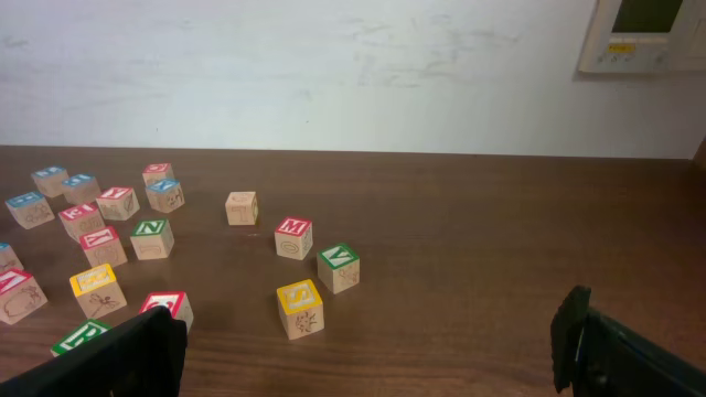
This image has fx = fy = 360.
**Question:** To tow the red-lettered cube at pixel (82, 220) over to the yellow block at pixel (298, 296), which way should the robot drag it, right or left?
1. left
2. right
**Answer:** 2.

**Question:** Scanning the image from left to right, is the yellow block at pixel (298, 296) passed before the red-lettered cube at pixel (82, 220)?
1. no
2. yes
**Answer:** 1.

